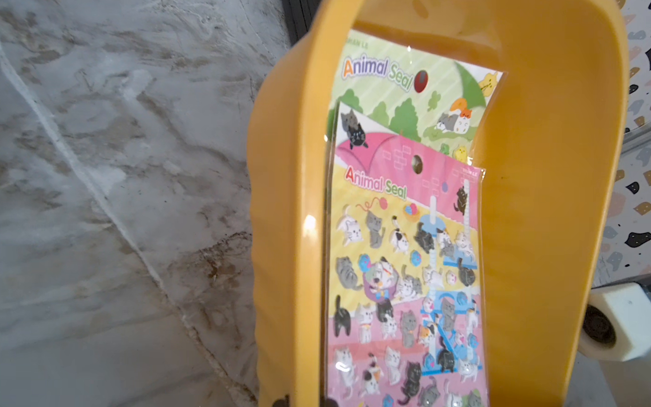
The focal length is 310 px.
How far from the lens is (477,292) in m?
0.162

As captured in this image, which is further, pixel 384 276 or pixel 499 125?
pixel 499 125

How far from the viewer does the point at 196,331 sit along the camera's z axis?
0.164m

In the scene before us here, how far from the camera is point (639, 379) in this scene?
14.3 centimetres

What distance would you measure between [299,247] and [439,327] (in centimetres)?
10.8

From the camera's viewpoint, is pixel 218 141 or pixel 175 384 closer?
pixel 175 384

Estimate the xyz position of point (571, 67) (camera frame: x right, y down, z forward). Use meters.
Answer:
(0.102, -0.052, 0.144)

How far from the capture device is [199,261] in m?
0.181

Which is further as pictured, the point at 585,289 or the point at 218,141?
the point at 218,141

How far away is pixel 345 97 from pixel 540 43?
3.36 inches

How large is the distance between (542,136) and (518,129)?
0.035ft

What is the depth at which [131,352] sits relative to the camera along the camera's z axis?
5.62 inches

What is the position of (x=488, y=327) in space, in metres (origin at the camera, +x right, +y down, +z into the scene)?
(0.090, 0.065, 0.173)

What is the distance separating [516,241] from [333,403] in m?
0.132

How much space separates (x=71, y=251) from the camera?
0.146m

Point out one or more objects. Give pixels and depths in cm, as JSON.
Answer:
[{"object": "green sheet", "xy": [411, 89], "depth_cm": 14.1}, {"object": "stickers", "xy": [401, 287], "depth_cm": 13.7}]

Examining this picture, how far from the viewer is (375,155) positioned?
0.439 ft

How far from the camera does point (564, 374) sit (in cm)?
14.9
